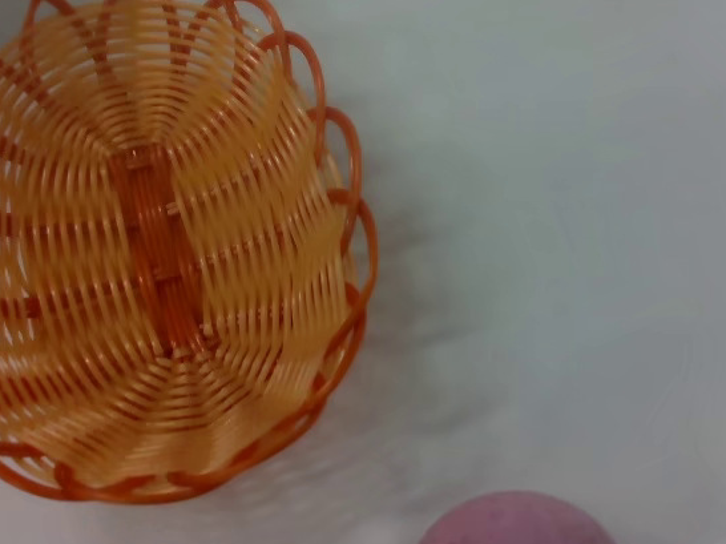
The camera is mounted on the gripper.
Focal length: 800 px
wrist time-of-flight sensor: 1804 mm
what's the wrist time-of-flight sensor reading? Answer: 1804 mm
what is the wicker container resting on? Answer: a pale, whitish surface
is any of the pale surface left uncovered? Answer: Yes, much of the pale surface is bare.
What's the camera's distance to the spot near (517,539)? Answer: roughly 7.2 in
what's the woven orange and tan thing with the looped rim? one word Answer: Basket
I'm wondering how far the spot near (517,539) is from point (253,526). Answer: roughly 2.9 in
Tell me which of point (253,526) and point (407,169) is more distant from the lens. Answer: point (407,169)
